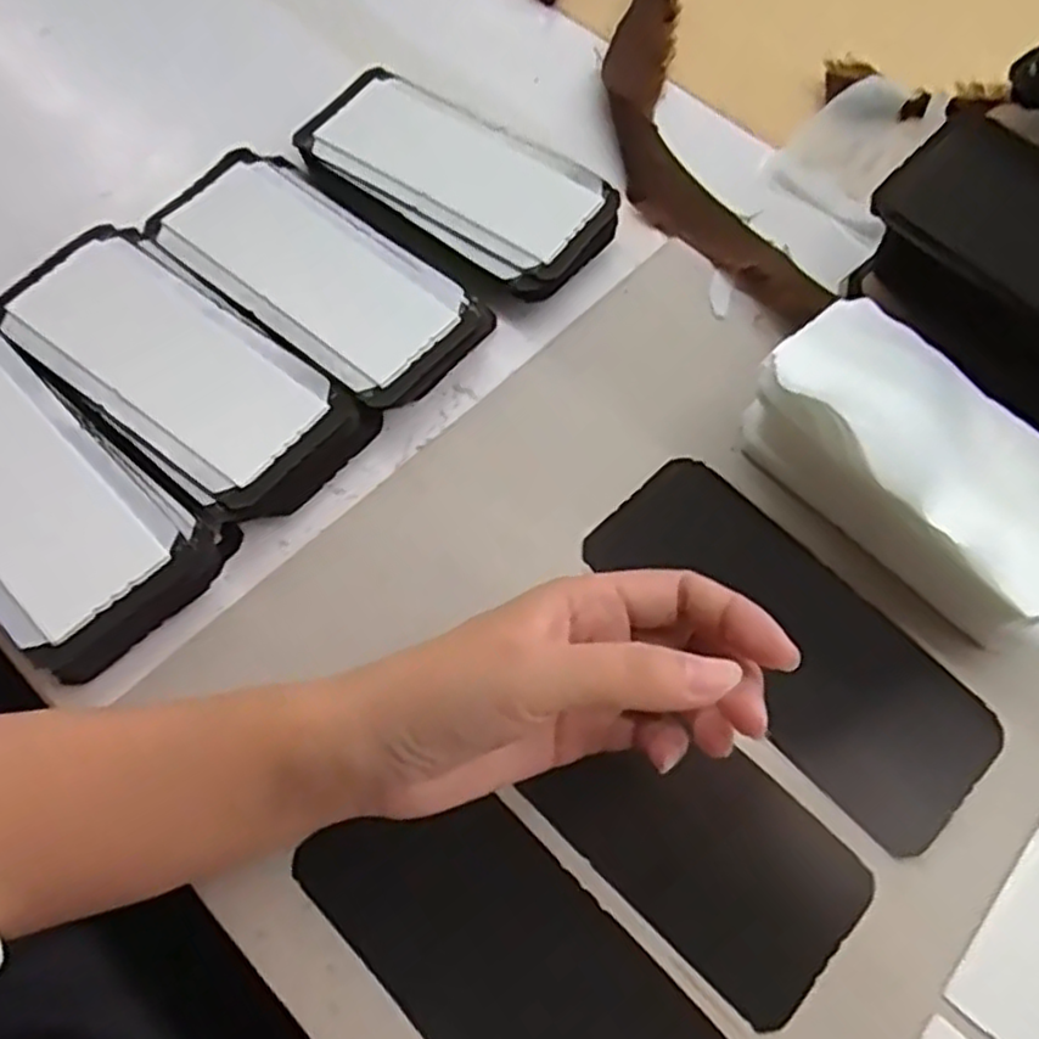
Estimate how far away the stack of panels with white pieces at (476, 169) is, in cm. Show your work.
Edge pixels: (337, 97), (592, 259)
Physical span ~ 15.7 cm
Span in pixels = sqrt((592 - 337)**2 + (259 - 97)**2) = 302 px
Focal length ~ 820 px
Distance = focal length * physical span / span in pixels = 820 * 15.7 / 302 = 42.6 cm
